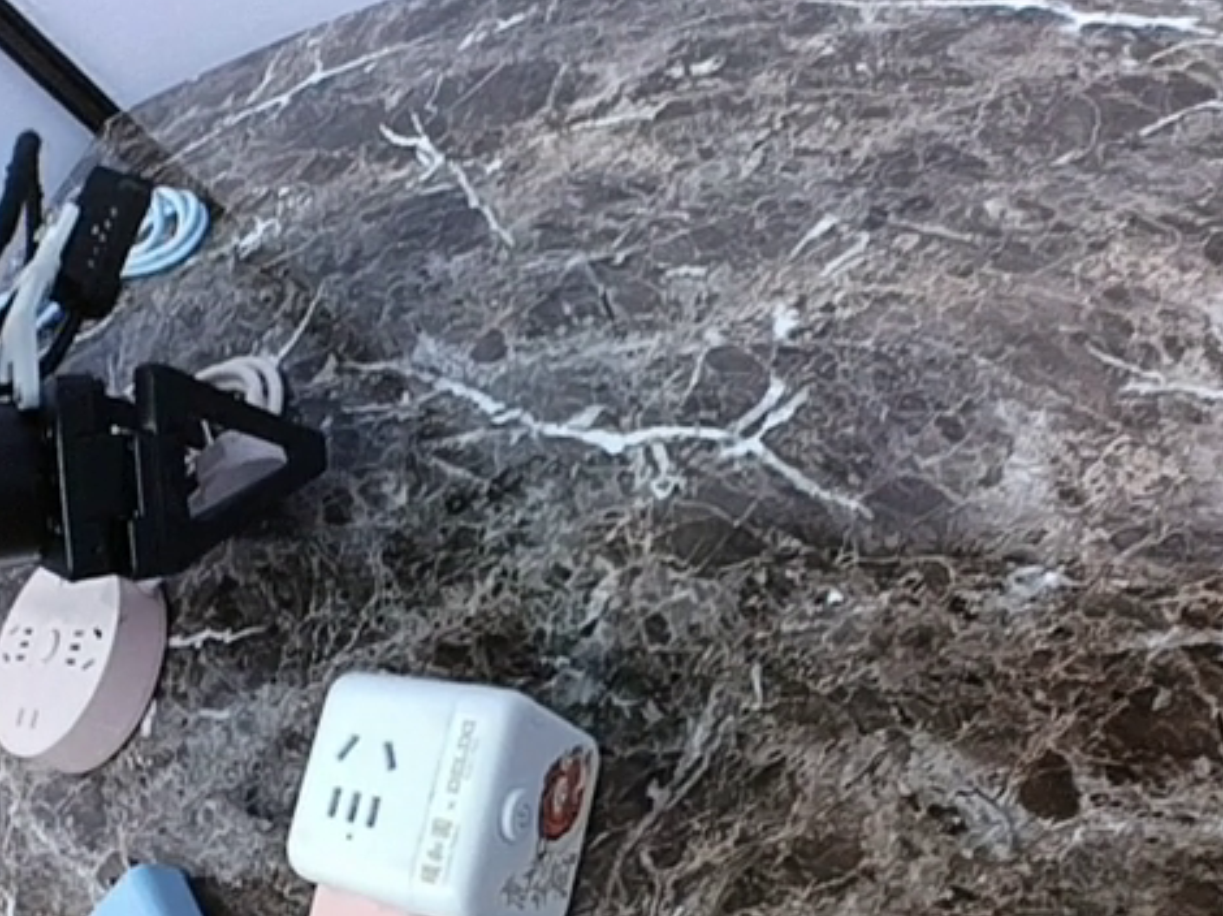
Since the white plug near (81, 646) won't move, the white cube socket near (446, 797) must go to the left in the image to meet it.
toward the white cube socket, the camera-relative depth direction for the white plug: closer
